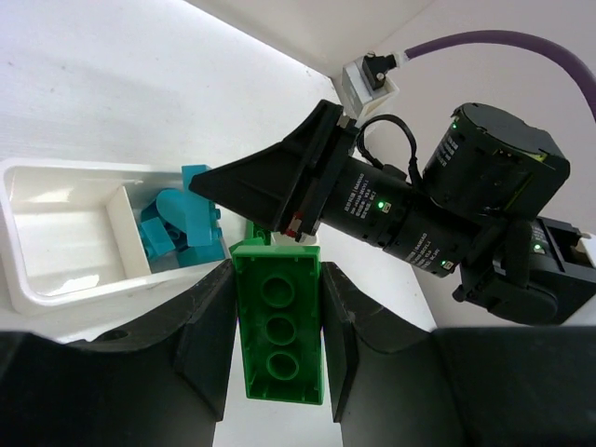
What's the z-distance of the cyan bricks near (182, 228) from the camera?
The camera is 0.32 metres from the cyan bricks near (182, 228).
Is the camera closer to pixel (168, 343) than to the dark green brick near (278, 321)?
yes
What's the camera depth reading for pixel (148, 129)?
Roughly 0.40 metres.
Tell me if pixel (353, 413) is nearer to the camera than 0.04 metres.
no
